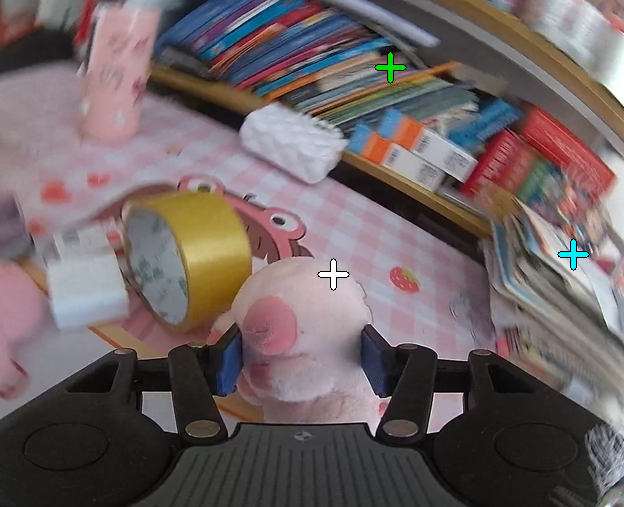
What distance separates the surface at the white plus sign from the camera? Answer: About 133 mm.
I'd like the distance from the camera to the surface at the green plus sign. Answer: About 452 mm.
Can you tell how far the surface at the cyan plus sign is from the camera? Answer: About 304 mm.
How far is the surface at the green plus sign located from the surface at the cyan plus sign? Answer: About 371 mm.
